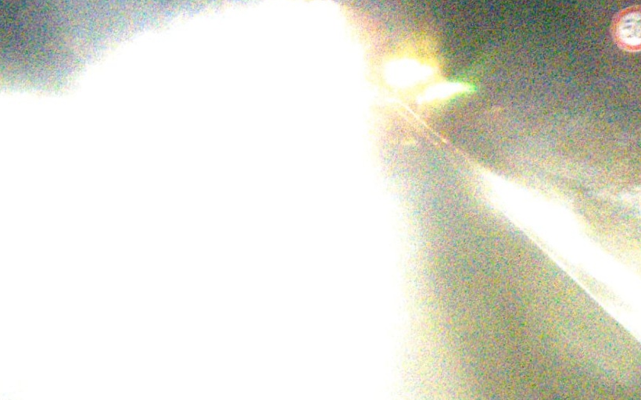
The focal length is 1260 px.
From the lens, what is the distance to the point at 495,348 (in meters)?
7.67

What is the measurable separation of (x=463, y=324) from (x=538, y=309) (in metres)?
0.76

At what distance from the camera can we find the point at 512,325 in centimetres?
831

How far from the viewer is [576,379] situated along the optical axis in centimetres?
683

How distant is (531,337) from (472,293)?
1814mm

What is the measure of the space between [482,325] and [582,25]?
9813 millimetres

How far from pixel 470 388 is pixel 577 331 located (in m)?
1.59

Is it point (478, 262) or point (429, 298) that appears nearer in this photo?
point (429, 298)

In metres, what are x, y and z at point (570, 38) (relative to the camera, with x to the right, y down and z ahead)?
(3.42, -2.10, 17.05)

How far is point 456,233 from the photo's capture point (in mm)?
13530

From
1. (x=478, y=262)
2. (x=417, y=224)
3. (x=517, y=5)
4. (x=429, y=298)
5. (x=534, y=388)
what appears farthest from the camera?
(x=517, y=5)

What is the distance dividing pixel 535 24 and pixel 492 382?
11.0 meters

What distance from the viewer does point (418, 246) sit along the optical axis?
1252 cm

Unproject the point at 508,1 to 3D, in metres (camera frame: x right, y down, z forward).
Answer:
(2.58, -2.59, 17.06)

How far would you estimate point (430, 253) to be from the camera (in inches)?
464

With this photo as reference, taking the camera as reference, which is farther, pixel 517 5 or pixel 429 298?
pixel 517 5

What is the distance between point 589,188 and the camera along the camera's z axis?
17.8 meters

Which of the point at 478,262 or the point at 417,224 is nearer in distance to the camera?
the point at 478,262

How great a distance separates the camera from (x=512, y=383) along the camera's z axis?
6.71 meters

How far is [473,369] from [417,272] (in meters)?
3.63

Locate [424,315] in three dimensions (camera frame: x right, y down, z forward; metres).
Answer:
(0.72, 0.75, 8.70)

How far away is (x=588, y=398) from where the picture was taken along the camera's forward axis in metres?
6.36

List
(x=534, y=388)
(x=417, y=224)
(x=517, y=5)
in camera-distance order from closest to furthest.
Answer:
(x=534, y=388) → (x=417, y=224) → (x=517, y=5)
